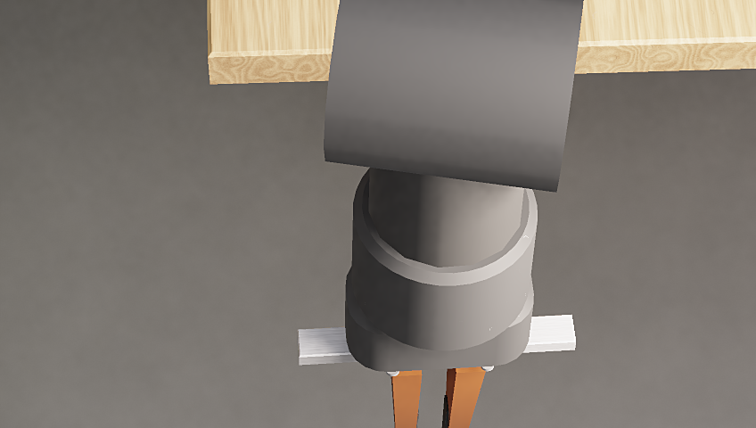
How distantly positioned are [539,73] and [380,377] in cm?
111.6

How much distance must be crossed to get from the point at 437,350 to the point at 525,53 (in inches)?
6.34

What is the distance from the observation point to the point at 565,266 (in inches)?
74.80

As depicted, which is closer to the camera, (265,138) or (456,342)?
(456,342)

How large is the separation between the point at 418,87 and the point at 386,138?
0.02 m

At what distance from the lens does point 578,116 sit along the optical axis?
196.2 cm

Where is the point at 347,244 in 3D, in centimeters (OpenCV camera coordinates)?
(-2.3, 2.3, 190.5)

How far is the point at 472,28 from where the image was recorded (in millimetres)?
754

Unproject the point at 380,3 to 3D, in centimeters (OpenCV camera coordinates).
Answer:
(0.1, -6.4, 75.7)

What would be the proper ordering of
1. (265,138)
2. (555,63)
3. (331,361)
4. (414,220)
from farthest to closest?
(265,138)
(331,361)
(414,220)
(555,63)

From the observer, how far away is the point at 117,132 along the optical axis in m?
1.95

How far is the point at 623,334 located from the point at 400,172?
3.601ft

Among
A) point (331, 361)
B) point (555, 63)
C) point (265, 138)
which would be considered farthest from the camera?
point (265, 138)

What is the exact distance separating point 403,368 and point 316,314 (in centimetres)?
99.3

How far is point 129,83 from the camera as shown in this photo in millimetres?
1969

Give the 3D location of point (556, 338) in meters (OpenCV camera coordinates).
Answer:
(0.064, 0.045, 0.903)

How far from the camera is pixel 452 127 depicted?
2.485 ft

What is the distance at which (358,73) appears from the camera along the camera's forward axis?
29.68 inches

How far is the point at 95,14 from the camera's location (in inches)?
78.69

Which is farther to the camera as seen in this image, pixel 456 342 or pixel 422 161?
pixel 456 342

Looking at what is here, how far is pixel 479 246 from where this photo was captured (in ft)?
2.69

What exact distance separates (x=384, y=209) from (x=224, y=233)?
3.598ft

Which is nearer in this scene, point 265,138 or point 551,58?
point 551,58
